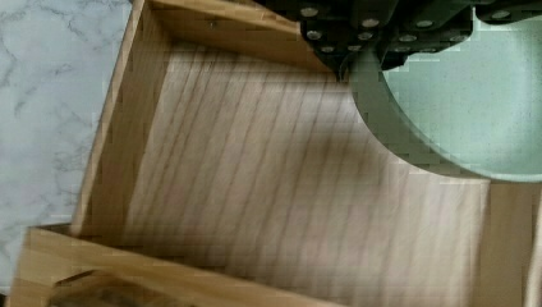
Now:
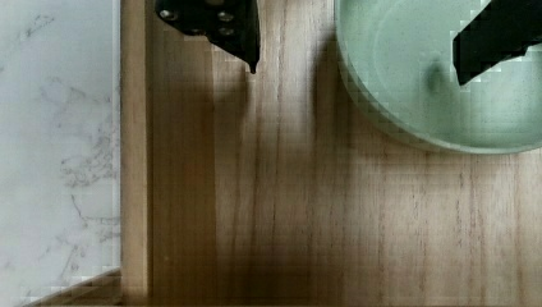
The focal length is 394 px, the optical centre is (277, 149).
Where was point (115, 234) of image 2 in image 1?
[75, 203]
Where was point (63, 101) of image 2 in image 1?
[66, 119]
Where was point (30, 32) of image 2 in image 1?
[57, 72]
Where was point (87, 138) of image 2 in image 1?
[74, 144]
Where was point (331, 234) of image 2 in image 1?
[185, 233]
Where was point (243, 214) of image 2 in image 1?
[144, 211]
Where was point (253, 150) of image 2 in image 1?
[159, 180]
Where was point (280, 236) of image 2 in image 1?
[159, 227]
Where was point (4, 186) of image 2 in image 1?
[18, 158]
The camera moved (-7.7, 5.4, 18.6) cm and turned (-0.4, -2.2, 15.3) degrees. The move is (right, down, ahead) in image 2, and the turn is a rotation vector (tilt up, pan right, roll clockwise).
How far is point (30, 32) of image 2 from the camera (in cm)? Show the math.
Match in image 1: (57, 72)
Lens distortion: small
With the camera's turn undone = (57, 72) rotated by (0.4, 2.2, -15.3) degrees = (64, 128)
Shift in y = 128 - 32 = 96 px
Pixels from centre = 128 - 149 = -21 px
Depth = (focal length * move down - pixels from centre * move ahead) / shift = (394 * 5.4 - (-21) * 18.6) / 96 = (2127.6 - (-390.6)) / 96 = 2518.2 / 96 = 26.2 cm
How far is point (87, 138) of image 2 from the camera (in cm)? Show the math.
Match in image 1: (74, 144)
Lens distortion: small
With the camera's turn undone = (74, 144) rotated by (0.4, 2.2, -15.3) degrees = (98, 192)
Shift in y = 192 - 138 = 54 px
Pixels from centre = 192 - 149 = 43 px
Depth = (focal length * move down - pixels from centre * move ahead) / shift = (394 * 5.4 - 43 * 18.6) / 54 = (2127.6 - 799.8) / 54 = 1327.8 / 54 = 24.6 cm
